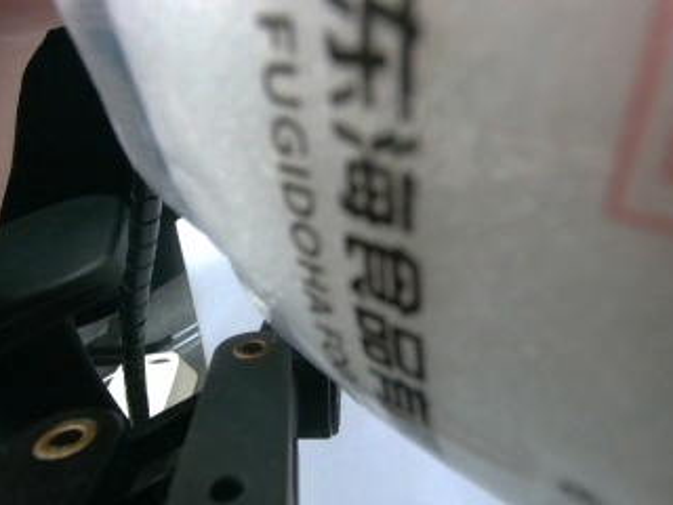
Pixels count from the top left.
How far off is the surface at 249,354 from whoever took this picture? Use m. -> 0.094
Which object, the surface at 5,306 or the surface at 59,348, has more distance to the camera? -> surface at 59,348
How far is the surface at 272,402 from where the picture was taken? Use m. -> 0.080
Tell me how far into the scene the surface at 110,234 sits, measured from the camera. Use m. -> 0.252
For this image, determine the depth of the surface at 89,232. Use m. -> 0.257
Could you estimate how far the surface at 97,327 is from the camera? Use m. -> 1.390
